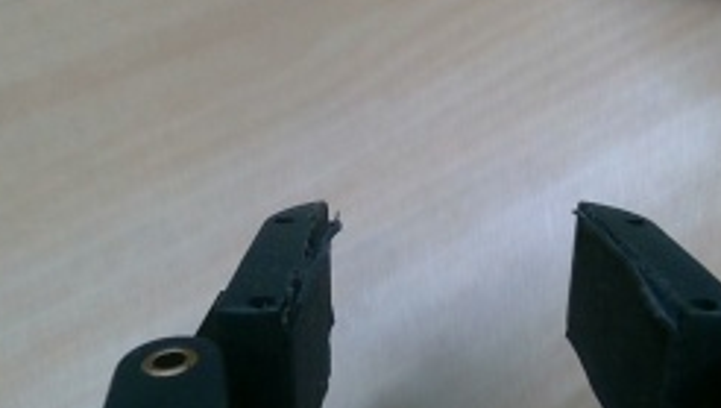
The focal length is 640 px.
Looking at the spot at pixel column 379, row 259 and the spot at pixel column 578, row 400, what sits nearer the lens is the spot at pixel column 578, row 400.
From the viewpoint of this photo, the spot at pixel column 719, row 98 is 6 inches away.
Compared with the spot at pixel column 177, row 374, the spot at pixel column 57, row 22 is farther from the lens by 5 inches.
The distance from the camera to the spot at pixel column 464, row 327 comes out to 5 inches.
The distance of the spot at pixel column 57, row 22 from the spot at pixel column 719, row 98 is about 8 inches.
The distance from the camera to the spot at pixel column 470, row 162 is 6 inches.
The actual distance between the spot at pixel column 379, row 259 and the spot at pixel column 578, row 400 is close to 2 inches.
